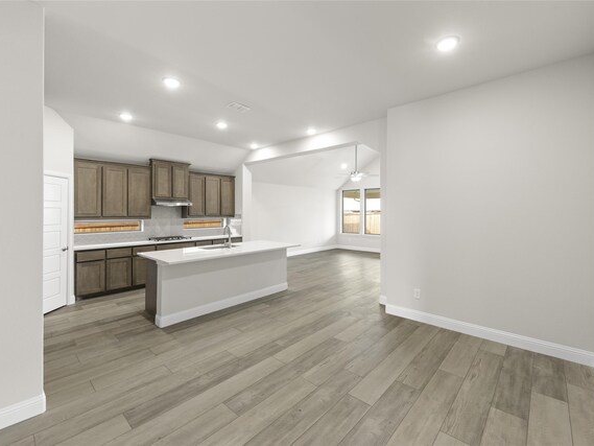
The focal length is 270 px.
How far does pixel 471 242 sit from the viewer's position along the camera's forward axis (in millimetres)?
3262

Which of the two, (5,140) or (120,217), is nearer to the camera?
(5,140)

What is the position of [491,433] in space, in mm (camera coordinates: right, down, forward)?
(1245, 1358, 1818)

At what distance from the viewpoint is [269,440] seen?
5.58ft

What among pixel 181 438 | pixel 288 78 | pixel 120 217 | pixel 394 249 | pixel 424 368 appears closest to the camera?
pixel 181 438

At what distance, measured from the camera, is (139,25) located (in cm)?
212

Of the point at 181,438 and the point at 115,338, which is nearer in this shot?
the point at 181,438

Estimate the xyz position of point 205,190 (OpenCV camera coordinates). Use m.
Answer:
(-2.20, -0.77, 6.44)

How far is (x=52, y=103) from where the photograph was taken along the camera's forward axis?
357 centimetres

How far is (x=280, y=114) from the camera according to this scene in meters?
4.11

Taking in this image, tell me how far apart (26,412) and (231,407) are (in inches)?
53.9

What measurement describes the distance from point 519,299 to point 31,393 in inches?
171

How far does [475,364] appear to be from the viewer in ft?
8.72

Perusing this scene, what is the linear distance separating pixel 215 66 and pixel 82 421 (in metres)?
3.14

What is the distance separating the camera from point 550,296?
2.83m

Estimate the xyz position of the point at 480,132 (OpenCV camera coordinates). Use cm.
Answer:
(206, -103, 318)

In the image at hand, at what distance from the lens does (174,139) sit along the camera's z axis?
522 cm

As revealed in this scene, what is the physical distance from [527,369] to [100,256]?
584 cm

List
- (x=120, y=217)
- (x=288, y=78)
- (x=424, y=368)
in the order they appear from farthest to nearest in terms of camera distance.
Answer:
(x=120, y=217) → (x=288, y=78) → (x=424, y=368)

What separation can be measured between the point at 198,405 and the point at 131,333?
1690 millimetres

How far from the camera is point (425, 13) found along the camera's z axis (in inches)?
80.6

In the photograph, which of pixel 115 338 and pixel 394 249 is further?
pixel 394 249

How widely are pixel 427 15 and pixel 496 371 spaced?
3.03 m
